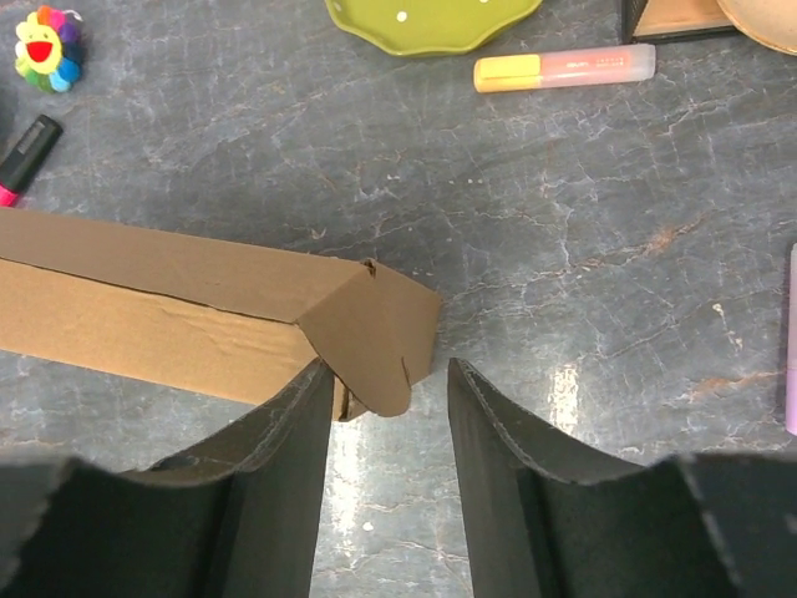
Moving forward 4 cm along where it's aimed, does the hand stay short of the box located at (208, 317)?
no

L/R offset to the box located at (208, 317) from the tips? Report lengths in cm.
left 6.5 cm

